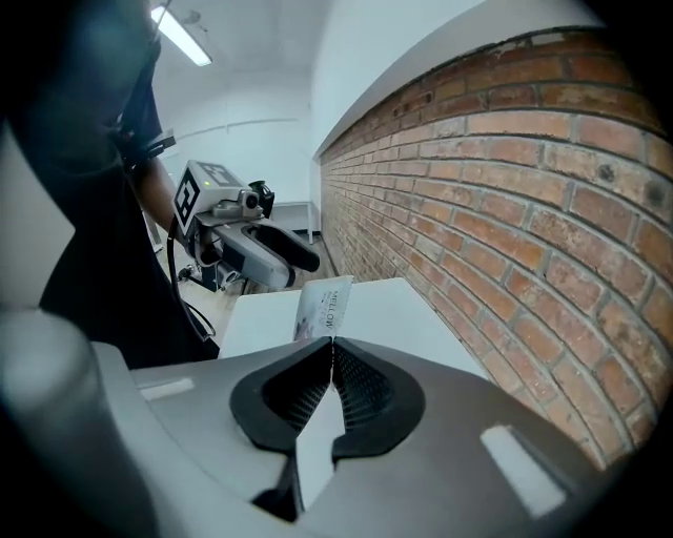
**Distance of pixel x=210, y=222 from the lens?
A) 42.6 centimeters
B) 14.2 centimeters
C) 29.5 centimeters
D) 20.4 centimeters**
B

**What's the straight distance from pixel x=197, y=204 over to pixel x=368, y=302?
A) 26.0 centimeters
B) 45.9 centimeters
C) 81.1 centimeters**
B

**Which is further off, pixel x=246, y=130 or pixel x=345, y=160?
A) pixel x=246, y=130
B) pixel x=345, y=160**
A

